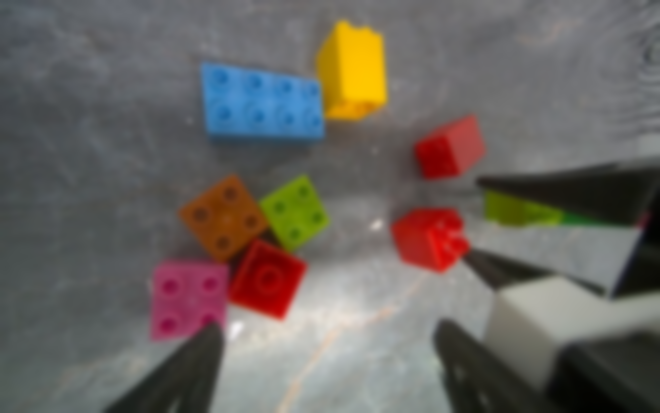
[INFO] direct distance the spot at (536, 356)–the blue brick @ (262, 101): 14.1 cm
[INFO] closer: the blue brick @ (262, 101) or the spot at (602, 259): the blue brick @ (262, 101)
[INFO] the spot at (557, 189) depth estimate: 11.5 cm
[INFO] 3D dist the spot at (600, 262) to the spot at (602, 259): 1.0 cm
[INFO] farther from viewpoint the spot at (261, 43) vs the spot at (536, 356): the spot at (261, 43)
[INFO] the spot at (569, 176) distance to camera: 11.1 cm
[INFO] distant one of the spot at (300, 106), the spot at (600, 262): the spot at (600, 262)
